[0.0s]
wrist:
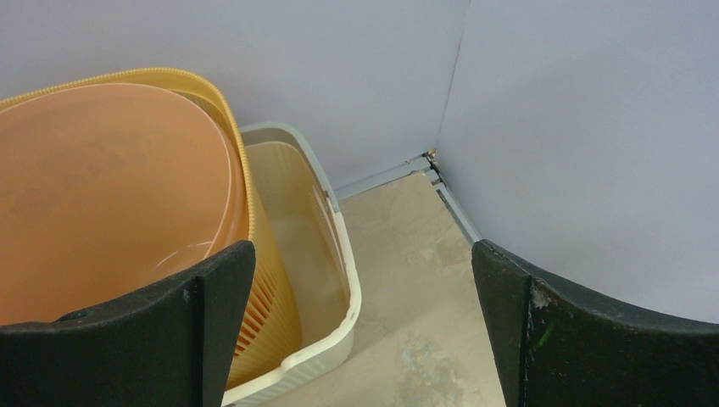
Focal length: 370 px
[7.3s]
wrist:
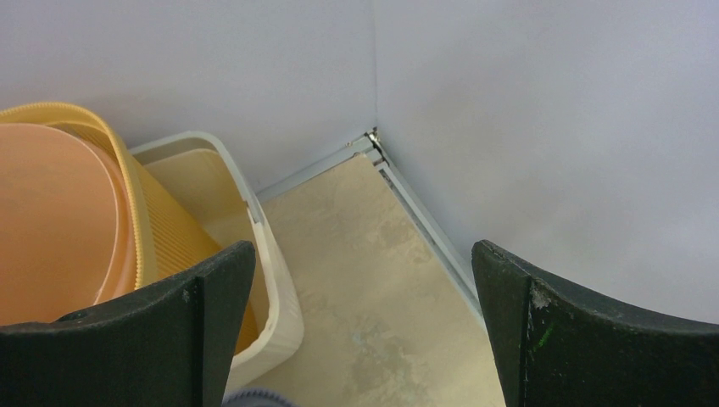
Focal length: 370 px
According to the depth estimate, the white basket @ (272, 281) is 332 millimetres from the camera.
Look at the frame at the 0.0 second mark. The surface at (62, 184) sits 335 millimetres from the camera.
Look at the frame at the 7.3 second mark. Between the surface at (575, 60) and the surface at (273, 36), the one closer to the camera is the surface at (575, 60).
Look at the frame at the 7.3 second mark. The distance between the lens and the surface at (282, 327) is 342 millimetres.
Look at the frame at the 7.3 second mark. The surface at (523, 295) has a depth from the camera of 101 millimetres.
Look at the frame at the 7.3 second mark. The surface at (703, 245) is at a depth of 223 millimetres.
